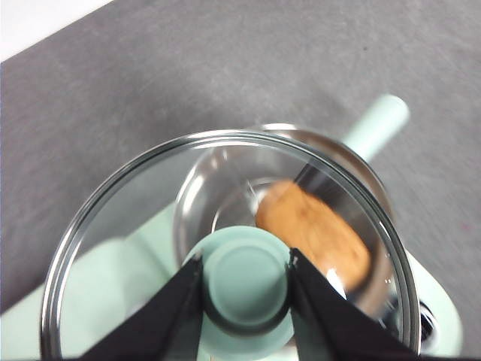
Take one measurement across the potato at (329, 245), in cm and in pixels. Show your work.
Physical span ≈ 6.5 cm
Edge pixels: (263, 193), (367, 274)
Span in pixels = √((367 − 263)² + (274 − 193)²) = 132 px
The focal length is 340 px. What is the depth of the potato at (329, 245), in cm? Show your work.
Depth = focal length × physical span ÷ span in pixels = 340 × 6.5 ÷ 132 = 16.7 cm
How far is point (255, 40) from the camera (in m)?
0.47
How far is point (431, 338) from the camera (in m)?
0.28
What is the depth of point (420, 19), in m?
0.49
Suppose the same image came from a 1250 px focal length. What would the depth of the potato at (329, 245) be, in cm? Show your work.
Depth = focal length × physical span ÷ span in pixels = 1250 × 6.5 ÷ 132 = 61.6 cm
